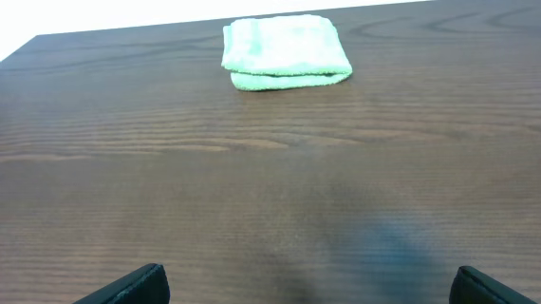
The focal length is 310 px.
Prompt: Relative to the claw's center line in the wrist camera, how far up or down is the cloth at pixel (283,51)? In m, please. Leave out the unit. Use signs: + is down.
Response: -0.037

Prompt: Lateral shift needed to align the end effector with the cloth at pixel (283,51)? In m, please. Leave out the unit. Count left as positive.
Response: +0.028

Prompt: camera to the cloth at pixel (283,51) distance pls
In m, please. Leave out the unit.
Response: 0.385

